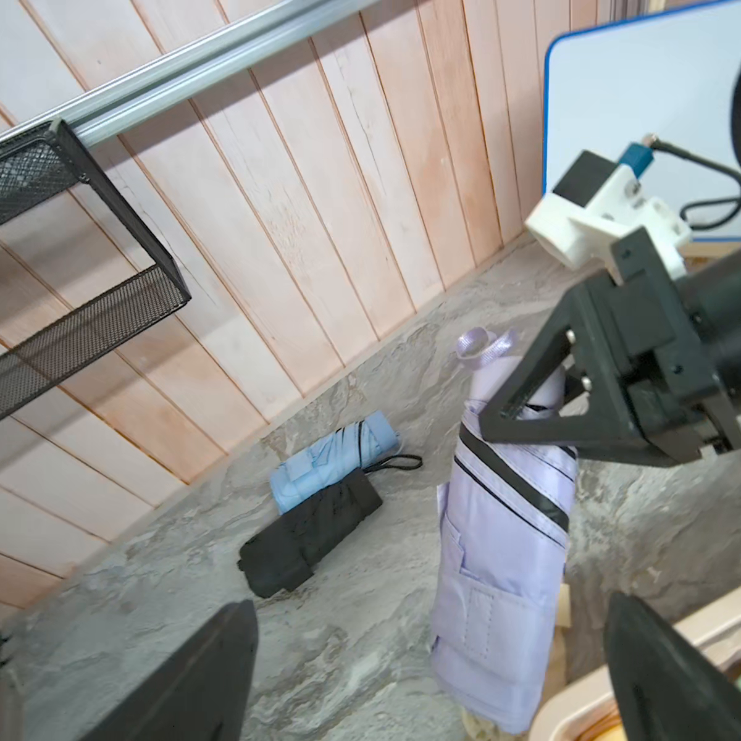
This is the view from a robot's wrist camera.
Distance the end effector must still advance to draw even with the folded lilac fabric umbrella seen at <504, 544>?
roughly 7.3 cm
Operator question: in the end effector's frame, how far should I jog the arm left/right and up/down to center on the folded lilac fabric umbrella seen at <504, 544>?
right: 3.3 cm and down: 5.8 cm
